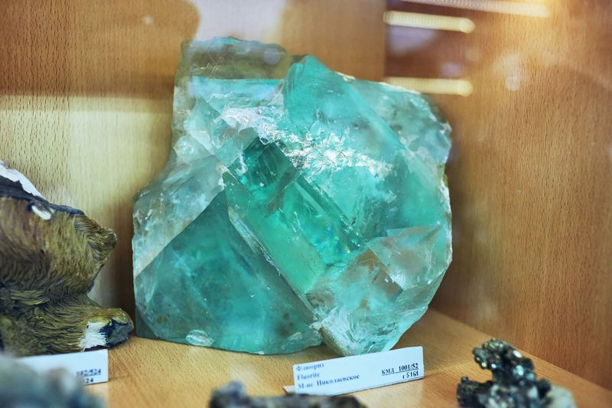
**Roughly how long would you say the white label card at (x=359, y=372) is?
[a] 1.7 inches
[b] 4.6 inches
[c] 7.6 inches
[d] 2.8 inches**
[d] 2.8 inches

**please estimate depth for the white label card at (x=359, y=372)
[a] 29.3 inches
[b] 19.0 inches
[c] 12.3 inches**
[b] 19.0 inches

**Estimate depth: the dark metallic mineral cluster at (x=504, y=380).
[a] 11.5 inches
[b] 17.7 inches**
[b] 17.7 inches

